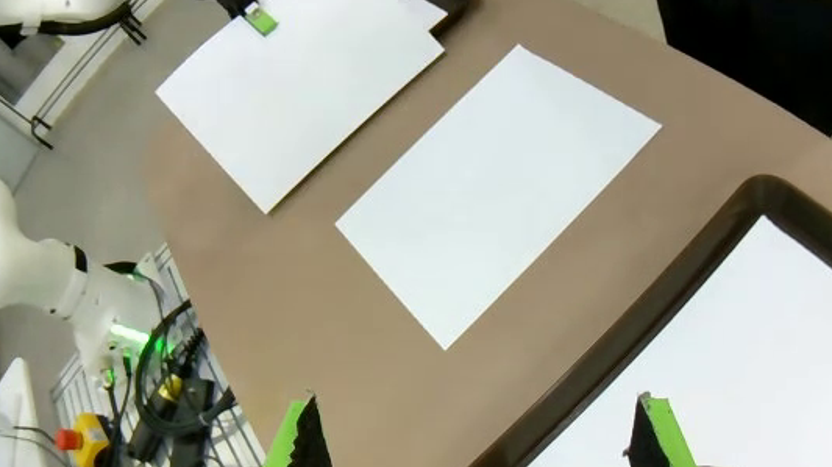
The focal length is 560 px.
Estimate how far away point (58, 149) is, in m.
3.119
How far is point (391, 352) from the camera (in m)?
0.517
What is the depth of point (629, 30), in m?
0.587
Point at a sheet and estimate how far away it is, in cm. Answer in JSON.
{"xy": [501, 174], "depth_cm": 56.1}
